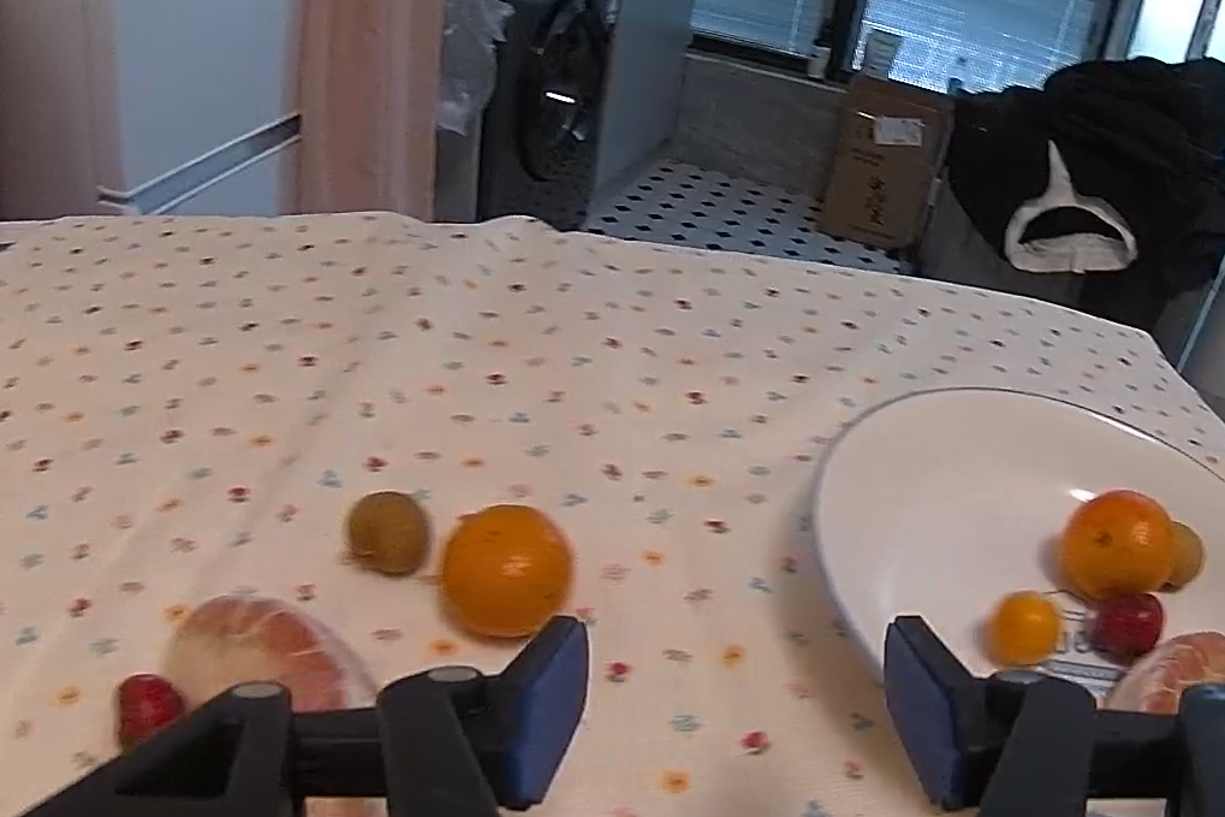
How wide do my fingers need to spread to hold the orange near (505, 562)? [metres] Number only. 0.038
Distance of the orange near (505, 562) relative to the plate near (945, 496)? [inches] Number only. 6.7
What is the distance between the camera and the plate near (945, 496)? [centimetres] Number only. 33.6
